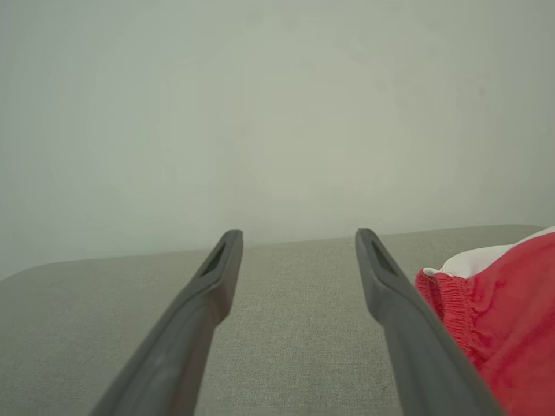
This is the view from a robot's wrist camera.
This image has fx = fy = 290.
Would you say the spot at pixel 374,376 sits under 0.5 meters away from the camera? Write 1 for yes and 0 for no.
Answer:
1
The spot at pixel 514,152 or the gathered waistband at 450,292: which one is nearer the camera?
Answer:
gathered waistband at 450,292
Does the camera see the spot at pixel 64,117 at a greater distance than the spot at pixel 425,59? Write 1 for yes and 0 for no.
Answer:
1
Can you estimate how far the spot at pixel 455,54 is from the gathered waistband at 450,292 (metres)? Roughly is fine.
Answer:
0.45
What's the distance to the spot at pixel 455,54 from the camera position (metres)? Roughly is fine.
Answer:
0.46
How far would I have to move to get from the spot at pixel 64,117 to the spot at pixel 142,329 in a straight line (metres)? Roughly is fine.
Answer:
0.56
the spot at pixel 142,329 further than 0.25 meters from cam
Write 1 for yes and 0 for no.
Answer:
1
